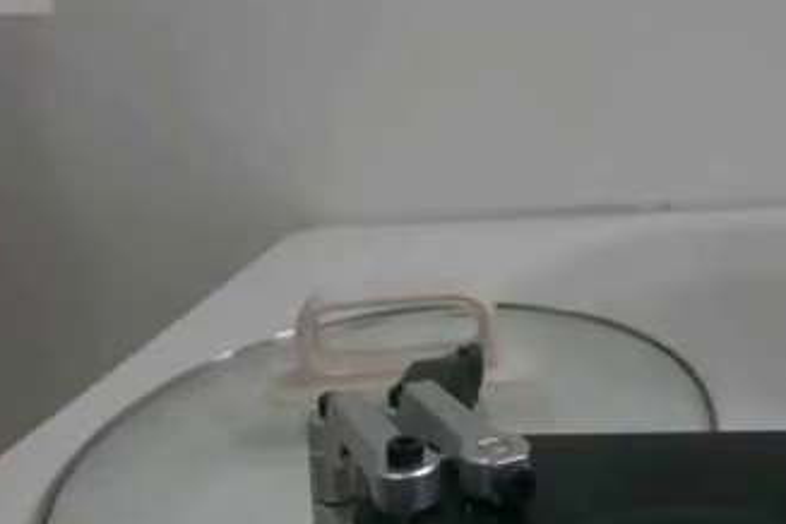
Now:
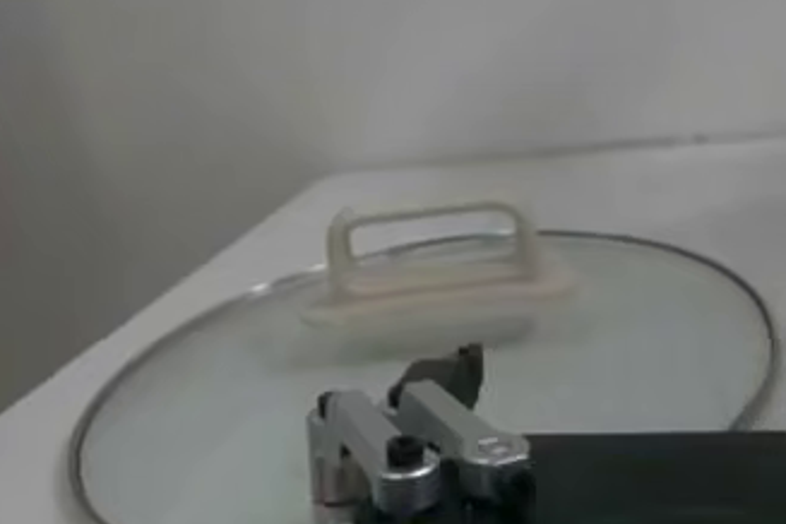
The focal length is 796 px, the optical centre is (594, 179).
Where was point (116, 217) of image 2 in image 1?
[83, 259]
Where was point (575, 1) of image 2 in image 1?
[549, 71]
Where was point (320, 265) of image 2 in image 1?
[286, 334]
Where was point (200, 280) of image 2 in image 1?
[167, 338]
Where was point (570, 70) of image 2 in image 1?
[541, 137]
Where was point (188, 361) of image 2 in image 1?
[154, 430]
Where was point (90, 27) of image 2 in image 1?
[70, 73]
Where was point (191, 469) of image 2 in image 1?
out of view
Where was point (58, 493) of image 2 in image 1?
out of view
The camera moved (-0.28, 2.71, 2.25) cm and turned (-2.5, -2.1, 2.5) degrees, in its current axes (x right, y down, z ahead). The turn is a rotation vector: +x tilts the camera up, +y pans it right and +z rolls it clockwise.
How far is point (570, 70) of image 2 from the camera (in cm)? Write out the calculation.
In image 1: (541, 137)
Lens distortion: small
With the camera's turn undone = (541, 137) rotated by (2.5, 2.1, -2.5) degrees = (568, 104)
Parallax in y = 104 − 70 = 34 px
Pixels from centre = 104 − 179 = -75 px
Depth = (focal length × move down − pixels from centre × move ahead) / parallax = (796 × 2.71 − (-75) × 2.25) / 34 = (2157.16 − (-168.75)) / 34 = 2325.91 / 34 = 68.4 cm
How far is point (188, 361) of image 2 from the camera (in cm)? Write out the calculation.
In image 1: (154, 430)
Lens distortion: small
With the camera's turn undone = (154, 430) rotated by (2.5, 2.1, -2.5) degrees = (207, 406)
Parallax in y = 406 − 361 = 45 px
Pixels from centre = 406 − 179 = 227 px
Depth = (focal length × move down − pixels from centre × move ahead) / parallax = (796 × 2.71 − 227 × 2.25) / 45 = (2157.16 − 510.75) / 45 = 1646.41 / 45 = 36.6 cm
